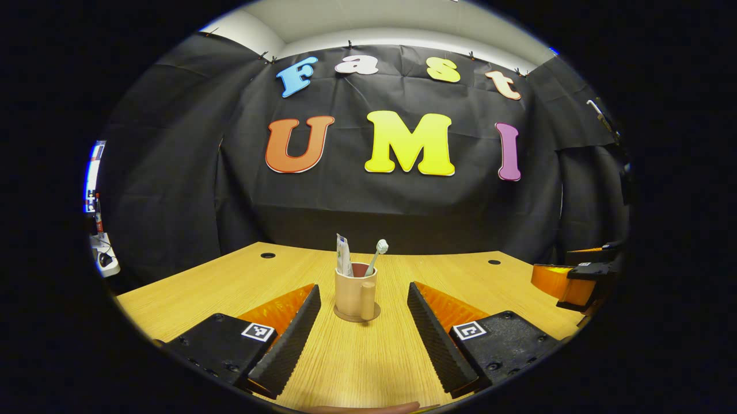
distance the toothbrush at x=381, y=249 and the white toothpaste tube at x=344, y=255
Report lengths in cm. Answer in JSON. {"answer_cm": 6.3}
distance from camera to the round brown coaster at x=357, y=315, in cm? Answer in JSON. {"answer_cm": 27.7}
What's the z-distance of the beige cup at x=354, y=292 from the camera, in cm? Answer in JSON. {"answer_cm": 27.2}
What depth does the camera see the toothbrush at x=381, y=249 at, in cm? Answer in JSON. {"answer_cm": 25.8}
